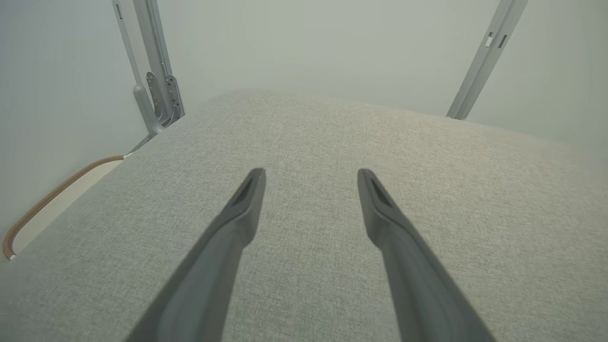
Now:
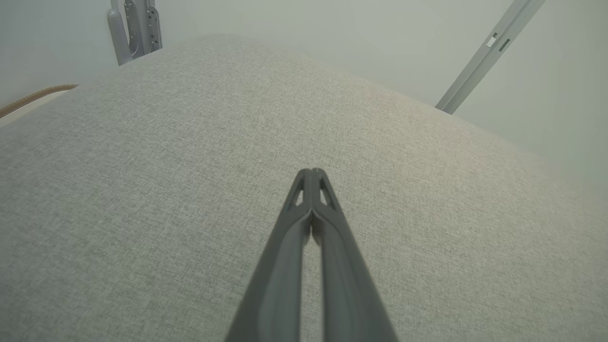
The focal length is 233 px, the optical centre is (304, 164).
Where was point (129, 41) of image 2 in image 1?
[154, 108]
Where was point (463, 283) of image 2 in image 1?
[504, 295]
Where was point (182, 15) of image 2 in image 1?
[196, 77]
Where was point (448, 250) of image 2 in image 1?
[482, 263]
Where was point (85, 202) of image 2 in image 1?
[144, 267]
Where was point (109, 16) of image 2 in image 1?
[135, 91]
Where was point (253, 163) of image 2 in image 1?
[280, 208]
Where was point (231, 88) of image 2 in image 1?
[250, 141]
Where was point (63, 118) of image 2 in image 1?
[115, 195]
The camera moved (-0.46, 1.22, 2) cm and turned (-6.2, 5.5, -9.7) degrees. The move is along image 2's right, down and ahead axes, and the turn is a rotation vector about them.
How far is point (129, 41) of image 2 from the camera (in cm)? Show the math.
Same point in image 1: (154, 108)
Lens distortion: too large to triangulate
Estimated depth ≈ 69.6 cm
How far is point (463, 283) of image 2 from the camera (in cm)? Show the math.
Same point in image 1: (504, 295)
Lens distortion: too large to triangulate
Estimated depth ≈ 17.7 cm
